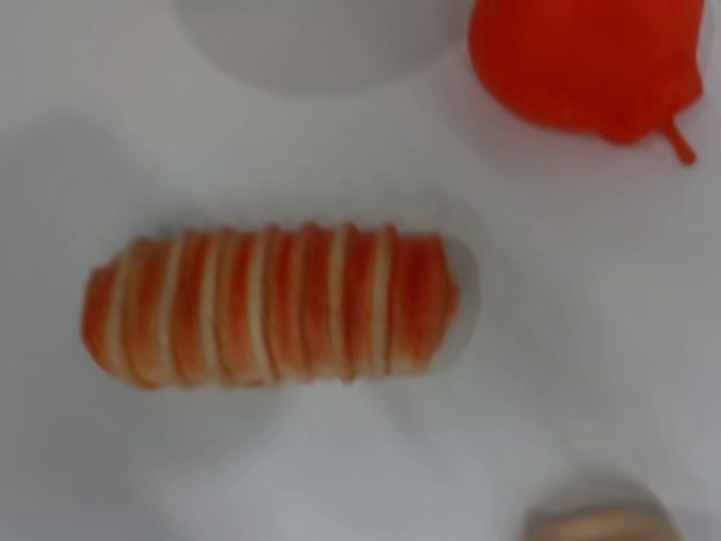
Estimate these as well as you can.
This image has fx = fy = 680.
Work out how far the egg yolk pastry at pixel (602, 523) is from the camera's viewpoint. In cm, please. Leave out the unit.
24.3

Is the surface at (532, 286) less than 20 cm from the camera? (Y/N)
N

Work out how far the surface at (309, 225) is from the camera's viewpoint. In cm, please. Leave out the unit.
25.7

